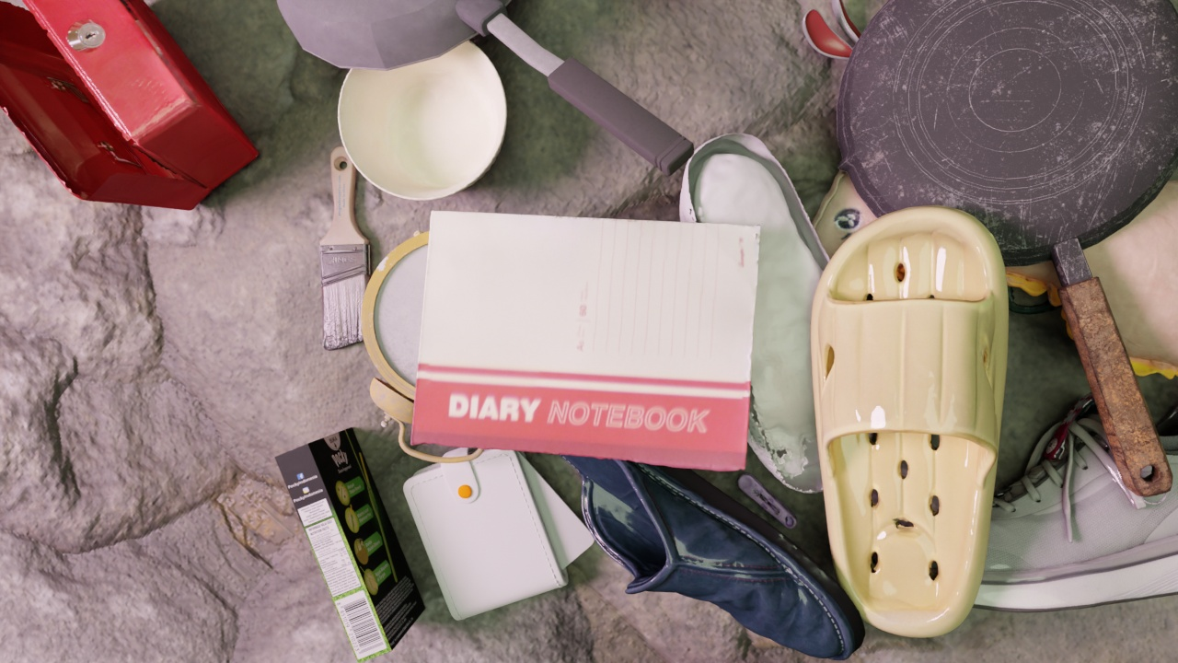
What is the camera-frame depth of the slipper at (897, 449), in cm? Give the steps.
Opposite edges: (910, 207), (907, 636)
Physical size parallel to the image plane ≈ 25.0 cm
Apparent size = √((910 - 907)² + (636 - 207)²) = 429 px
Focal length ≈ 840 px
Depth = focal length · physical size / apparent size = 840 · 25.0 / 429 = 49.0 cm
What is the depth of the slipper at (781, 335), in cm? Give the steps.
Opposite edges: (715, 138), (821, 489)
Physical size parallel to the image plane ≈ 24.7 cm
Apparent size = √((821 - 715)² + (489 - 138)²) = 367 px
Depth = focal length · physical size / apparent size = 840 · 24.7 / 367 = 56.5 cm
